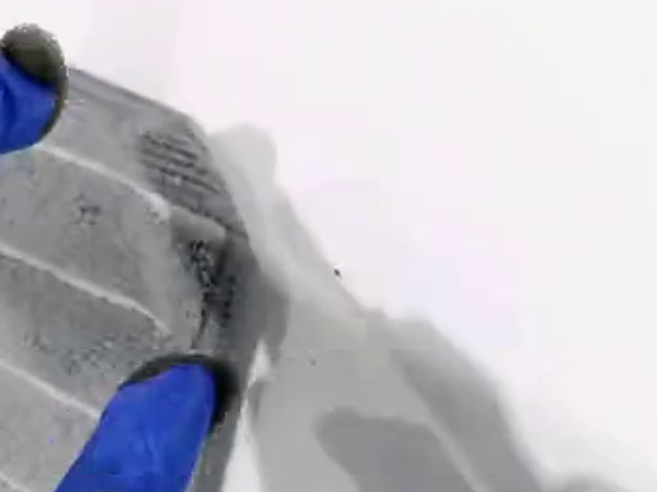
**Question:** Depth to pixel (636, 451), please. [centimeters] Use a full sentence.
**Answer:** From the viewpoint of this photo, pixel (636, 451) is 12.7 centimeters away.

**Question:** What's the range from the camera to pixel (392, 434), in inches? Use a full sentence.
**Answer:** Pixel (392, 434) lies at roughly 5.7 inches from the camera.

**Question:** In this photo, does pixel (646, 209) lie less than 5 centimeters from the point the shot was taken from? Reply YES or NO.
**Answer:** NO

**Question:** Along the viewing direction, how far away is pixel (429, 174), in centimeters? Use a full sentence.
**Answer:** The depth of pixel (429, 174) is 13.5 centimeters.

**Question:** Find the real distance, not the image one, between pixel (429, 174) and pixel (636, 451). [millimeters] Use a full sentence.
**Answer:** The distance of pixel (429, 174) from pixel (636, 451) is about 50 millimeters.

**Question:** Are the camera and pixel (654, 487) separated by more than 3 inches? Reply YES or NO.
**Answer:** YES

